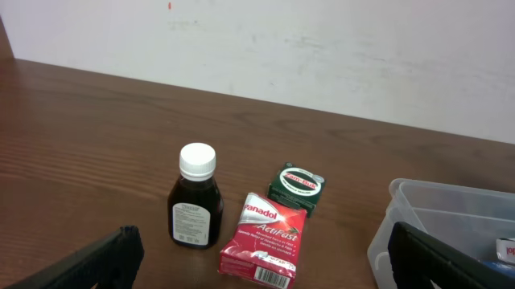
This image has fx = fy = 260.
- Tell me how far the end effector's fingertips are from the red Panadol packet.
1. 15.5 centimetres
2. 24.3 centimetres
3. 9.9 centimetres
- 1
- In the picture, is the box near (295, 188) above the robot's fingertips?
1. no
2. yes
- 2
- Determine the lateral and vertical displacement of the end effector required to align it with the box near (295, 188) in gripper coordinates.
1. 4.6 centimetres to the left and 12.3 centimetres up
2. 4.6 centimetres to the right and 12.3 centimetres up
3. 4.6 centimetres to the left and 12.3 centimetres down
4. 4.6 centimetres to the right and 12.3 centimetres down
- 4
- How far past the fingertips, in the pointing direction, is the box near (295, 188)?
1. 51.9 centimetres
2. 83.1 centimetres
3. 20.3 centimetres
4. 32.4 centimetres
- 3
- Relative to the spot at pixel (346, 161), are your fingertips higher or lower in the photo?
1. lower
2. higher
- 1
